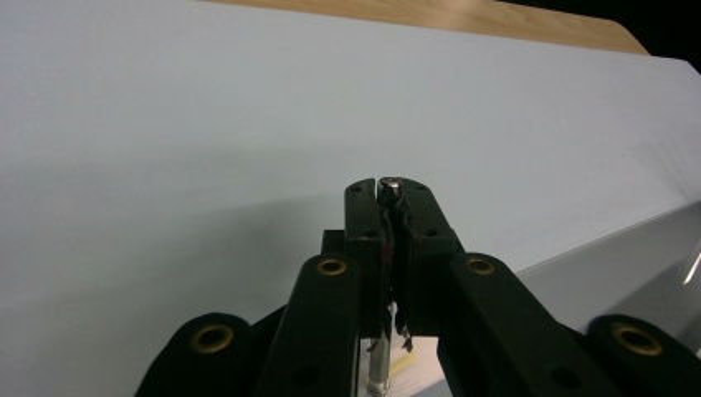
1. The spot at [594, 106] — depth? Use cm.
The spot at [594, 106] appears at a camera distance of 29.1 centimetres.
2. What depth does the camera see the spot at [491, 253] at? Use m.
The spot at [491, 253] is at a depth of 0.170 metres.
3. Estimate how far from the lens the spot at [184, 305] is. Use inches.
Seen from the camera, the spot at [184, 305] lies at a depth of 4.4 inches.
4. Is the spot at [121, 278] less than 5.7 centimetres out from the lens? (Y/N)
N.
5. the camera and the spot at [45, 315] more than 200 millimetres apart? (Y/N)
N.
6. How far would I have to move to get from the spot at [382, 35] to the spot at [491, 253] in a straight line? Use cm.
distance from the spot at [382, 35] to the spot at [491, 253] is roughly 14.9 centimetres
